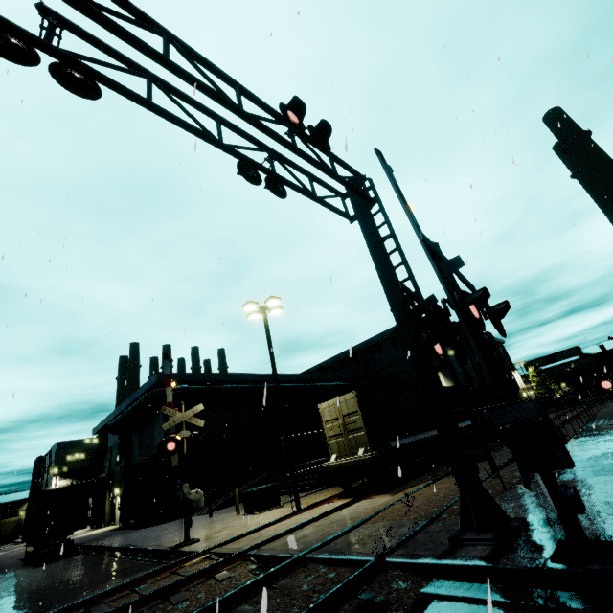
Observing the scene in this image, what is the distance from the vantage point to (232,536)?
1084 cm

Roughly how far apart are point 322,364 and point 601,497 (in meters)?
47.1

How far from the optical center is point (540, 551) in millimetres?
4441

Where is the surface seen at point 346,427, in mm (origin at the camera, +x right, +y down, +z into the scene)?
(1856, 5658, 14312)

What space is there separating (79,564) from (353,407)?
15.1m

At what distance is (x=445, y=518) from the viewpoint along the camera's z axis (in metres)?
6.96

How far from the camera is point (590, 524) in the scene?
194 inches

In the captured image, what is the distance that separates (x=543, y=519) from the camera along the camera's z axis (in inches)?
220

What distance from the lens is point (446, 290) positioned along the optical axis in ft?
17.4

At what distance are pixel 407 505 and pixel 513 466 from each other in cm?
519

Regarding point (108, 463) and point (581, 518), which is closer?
point (581, 518)

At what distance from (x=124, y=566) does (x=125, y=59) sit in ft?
52.5

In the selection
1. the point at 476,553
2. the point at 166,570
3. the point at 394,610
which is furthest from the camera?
the point at 166,570

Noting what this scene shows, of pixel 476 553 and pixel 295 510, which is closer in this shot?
pixel 476 553

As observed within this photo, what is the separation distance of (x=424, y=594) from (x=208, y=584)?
516 cm

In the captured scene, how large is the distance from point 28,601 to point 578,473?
1750 cm

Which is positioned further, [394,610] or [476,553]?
[476,553]

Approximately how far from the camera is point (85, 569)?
13.0m

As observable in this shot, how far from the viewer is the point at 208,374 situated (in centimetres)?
2819

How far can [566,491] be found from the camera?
4.16m

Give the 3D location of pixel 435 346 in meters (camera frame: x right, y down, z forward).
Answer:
(2.55, 0.79, 6.07)

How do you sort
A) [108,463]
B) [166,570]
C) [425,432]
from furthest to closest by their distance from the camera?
[108,463] → [425,432] → [166,570]

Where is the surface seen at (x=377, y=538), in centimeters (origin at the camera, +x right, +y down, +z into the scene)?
(158, 513, 677)
